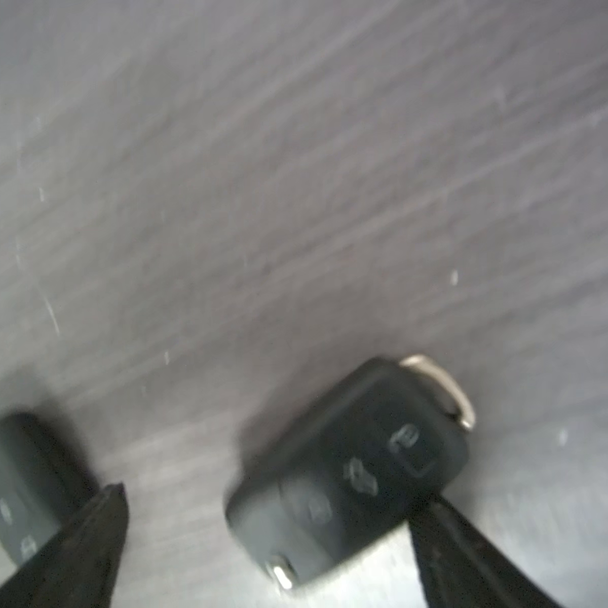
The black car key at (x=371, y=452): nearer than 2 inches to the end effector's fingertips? Yes.
